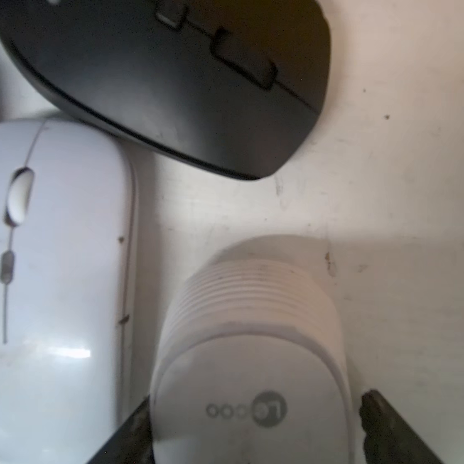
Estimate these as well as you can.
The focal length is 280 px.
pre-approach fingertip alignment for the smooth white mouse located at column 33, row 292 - 2.6 inches left, 1.7 inches up
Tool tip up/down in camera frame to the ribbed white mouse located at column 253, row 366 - Up
